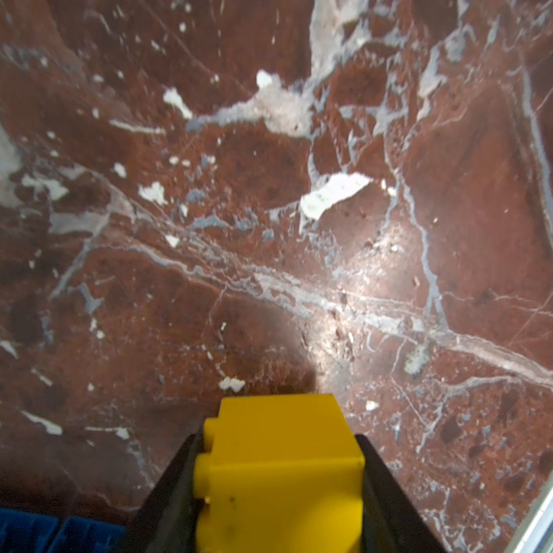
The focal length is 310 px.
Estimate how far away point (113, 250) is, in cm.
10.3
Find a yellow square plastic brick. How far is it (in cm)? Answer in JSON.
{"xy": [277, 482], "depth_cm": 7.6}
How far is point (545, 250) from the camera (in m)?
0.128
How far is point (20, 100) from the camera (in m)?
0.094
